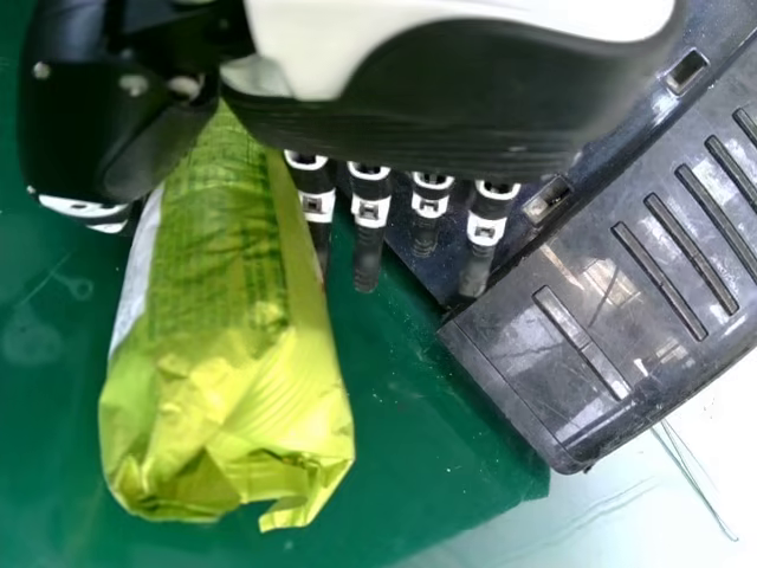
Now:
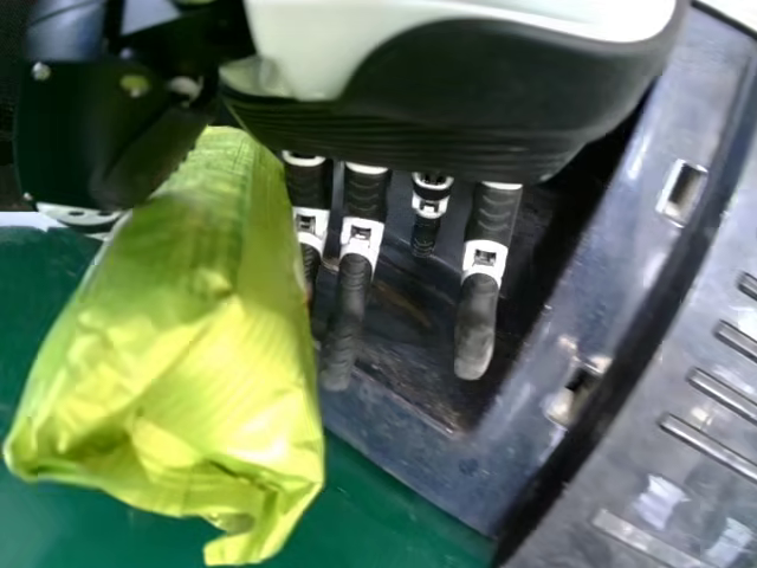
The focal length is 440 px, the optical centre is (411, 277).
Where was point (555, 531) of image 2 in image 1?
[502, 298]
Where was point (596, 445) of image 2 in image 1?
[557, 231]
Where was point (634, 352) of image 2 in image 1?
[612, 170]
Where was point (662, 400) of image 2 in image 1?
[622, 212]
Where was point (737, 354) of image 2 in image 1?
[695, 200]
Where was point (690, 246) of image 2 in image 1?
[683, 104]
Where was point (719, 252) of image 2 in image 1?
[704, 112]
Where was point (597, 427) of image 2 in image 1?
[563, 220]
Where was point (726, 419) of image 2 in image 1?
[670, 252]
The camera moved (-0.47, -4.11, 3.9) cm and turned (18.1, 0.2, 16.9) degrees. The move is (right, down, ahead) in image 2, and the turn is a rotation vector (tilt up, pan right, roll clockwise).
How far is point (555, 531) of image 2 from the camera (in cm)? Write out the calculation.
Match in image 1: (502, 298)
Lens distortion: too large to triangulate
Estimated depth ≈ 15.2 cm
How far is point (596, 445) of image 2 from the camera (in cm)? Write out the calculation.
Match in image 1: (557, 231)
Lens distortion: too large to triangulate
Estimated depth ≈ 14.8 cm
